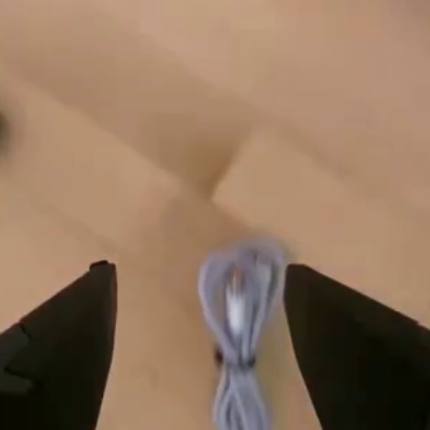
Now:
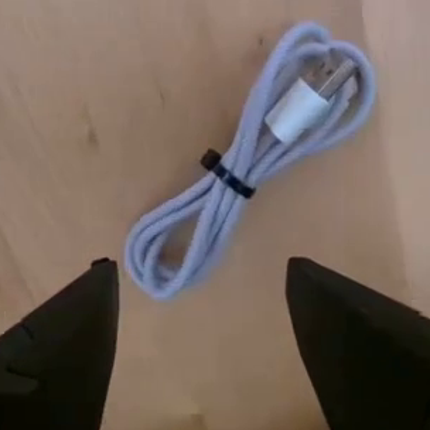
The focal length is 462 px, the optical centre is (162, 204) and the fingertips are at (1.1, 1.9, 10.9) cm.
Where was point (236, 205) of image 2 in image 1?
[250, 377]
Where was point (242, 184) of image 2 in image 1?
[242, 362]
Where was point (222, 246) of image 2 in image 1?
[263, 409]
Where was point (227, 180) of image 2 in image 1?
[233, 366]
